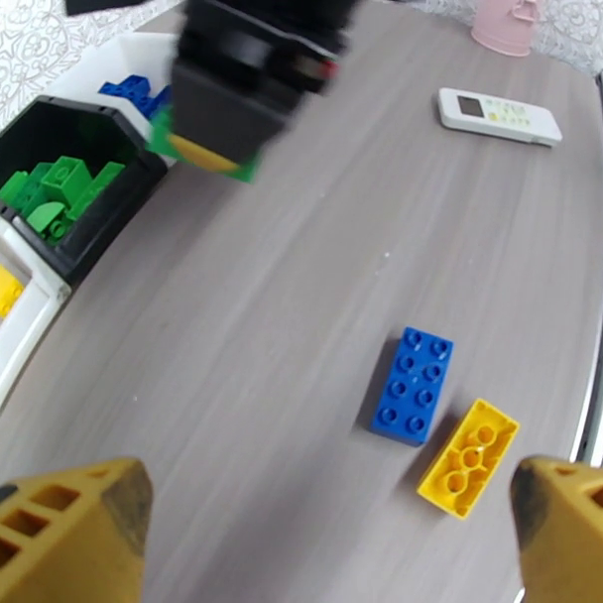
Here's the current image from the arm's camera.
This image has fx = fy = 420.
If the gripper were directly over the green brick at [67, 179] but should be over the blue lego at [412, 390], which way should it shift to correct the error, right or left?
A) left B) right
Answer: B
Should a rope on the green brick at [67, 179] be pulled rightwards to centre it in the frame?
A) yes B) no
Answer: A
